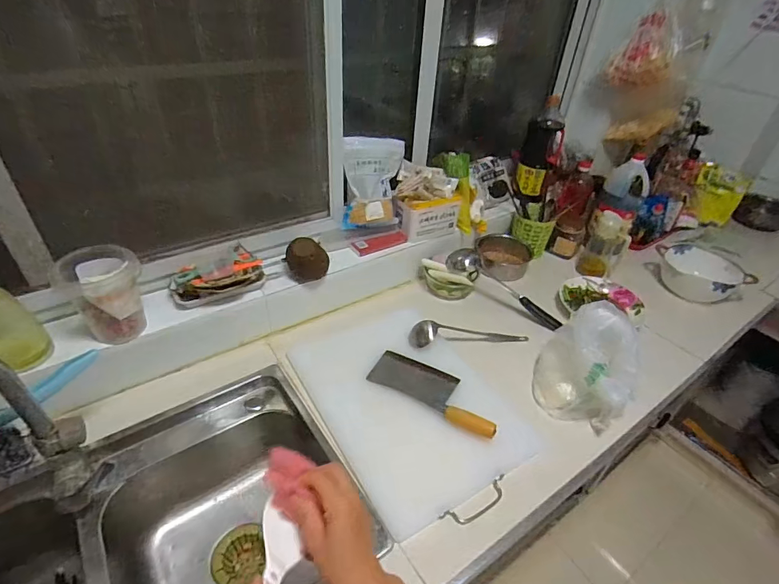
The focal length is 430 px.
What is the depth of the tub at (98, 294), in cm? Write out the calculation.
Edge pixels: (102, 244), (102, 343)
Real size ≈ 17.7 cm
Apparent size = 343 - 244 = 99 px
Depth = focal length * real size / apparent size = 430 * 17.7 / 99 = 76.9 cm
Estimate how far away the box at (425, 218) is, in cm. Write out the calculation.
Edge pixels: (396, 208), (461, 201)
Real size ≈ 17.0 cm
Apparent size = sqrt((461 - 396)^2 + (208 - 201)^2) = 65 px
Depth = focal length * real size / apparent size = 430 * 17.0 / 65 = 112.5 cm
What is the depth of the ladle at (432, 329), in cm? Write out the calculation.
Edge pixels: (410, 343), (526, 336)
Real size ≈ 26.1 cm
Apparent size = sqrt((526 - 410)^2 + (343 - 336)^2) = 116 px
Depth = focal length * real size / apparent size = 430 * 26.1 / 116 = 96.8 cm
